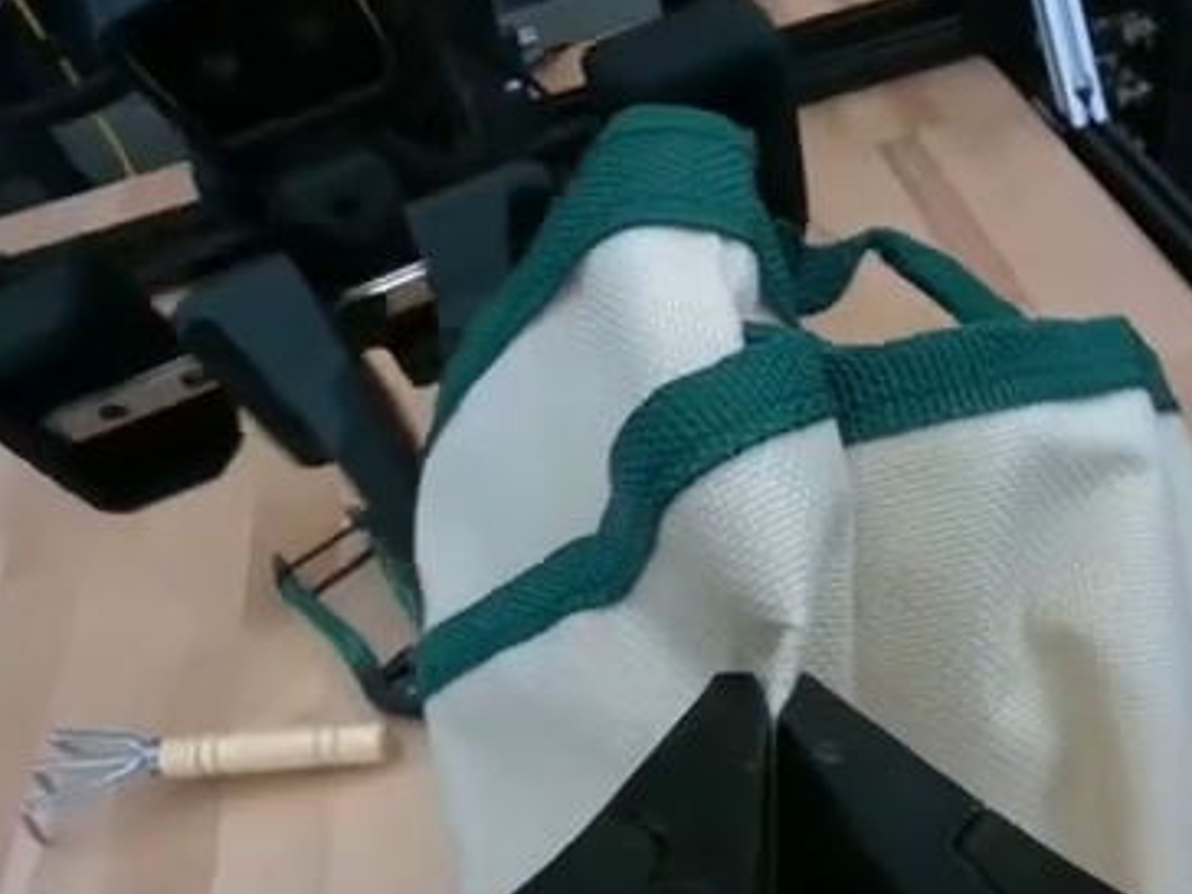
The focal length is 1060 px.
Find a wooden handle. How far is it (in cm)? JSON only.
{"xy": [237, 754], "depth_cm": 42.5}
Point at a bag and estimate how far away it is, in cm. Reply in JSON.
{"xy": [915, 519], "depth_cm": 12.9}
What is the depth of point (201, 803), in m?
0.429
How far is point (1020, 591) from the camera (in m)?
0.129
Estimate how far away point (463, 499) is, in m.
0.154
